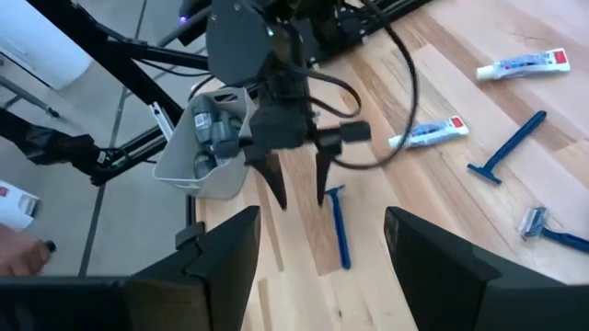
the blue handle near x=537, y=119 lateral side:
right
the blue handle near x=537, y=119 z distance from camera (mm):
363
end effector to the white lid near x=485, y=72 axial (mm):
342
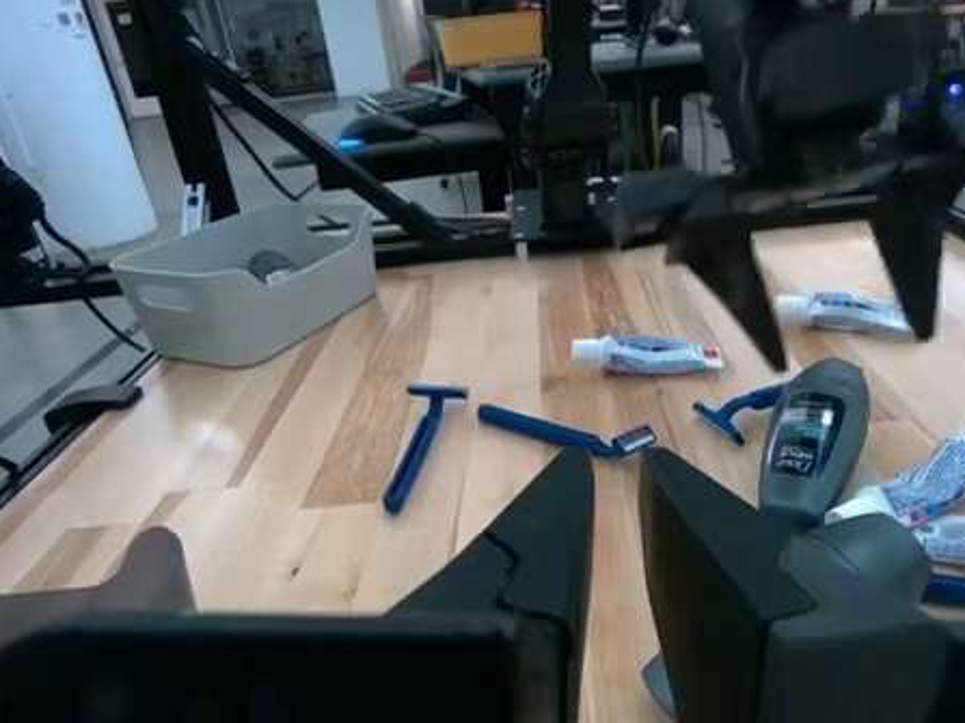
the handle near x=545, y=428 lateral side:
left
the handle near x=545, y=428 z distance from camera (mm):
420
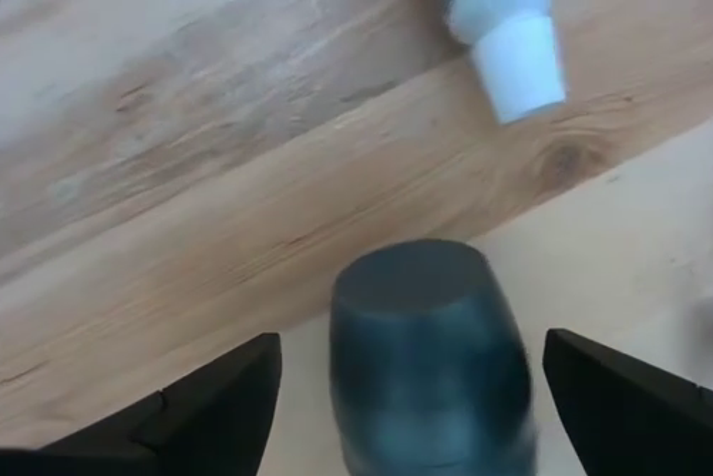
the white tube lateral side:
right
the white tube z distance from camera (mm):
91
